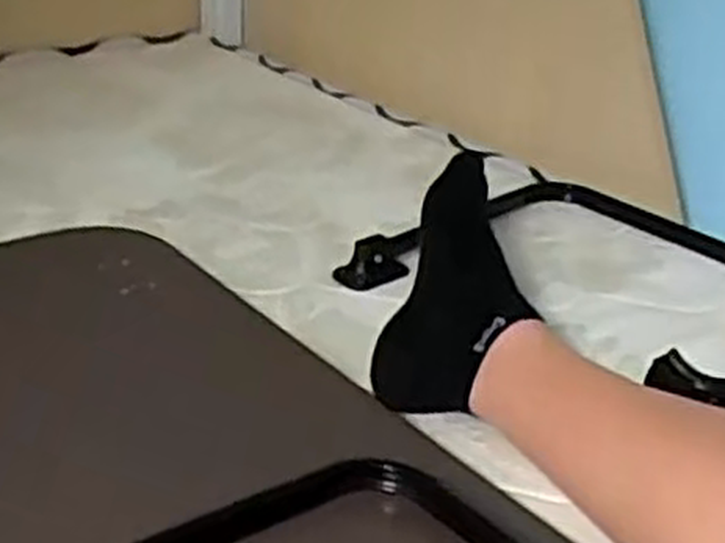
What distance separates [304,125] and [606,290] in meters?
0.451

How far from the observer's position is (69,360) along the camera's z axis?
0.728 meters

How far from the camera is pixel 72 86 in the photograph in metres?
1.235

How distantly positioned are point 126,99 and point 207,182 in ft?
0.889

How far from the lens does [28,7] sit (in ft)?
5.330

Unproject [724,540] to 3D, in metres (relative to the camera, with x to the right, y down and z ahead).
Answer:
(0.173, 0.129, 0.501)

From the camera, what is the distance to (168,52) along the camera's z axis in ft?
4.404

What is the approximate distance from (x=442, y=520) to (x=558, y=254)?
1.179 feet

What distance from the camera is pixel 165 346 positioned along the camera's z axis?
0.735 meters

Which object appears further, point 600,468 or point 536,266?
point 536,266

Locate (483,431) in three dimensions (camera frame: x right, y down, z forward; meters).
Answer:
(0.076, 0.101, 0.675)

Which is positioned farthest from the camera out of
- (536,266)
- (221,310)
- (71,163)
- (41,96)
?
(41,96)

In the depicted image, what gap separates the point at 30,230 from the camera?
0.875 m

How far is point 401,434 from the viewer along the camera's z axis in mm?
657

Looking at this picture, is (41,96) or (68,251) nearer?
(68,251)

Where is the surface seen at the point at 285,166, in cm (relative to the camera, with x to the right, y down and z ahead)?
(-7.5, -10.3, 105.5)

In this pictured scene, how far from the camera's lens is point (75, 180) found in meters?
0.982

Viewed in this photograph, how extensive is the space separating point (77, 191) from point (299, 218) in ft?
0.660

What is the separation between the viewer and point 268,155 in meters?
1.075

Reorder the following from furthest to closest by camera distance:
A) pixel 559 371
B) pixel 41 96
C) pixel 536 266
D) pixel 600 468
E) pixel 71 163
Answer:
pixel 41 96
pixel 71 163
pixel 536 266
pixel 559 371
pixel 600 468

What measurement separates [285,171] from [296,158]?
0.039 metres

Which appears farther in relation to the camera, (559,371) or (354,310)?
(354,310)

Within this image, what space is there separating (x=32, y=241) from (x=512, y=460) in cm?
42.7
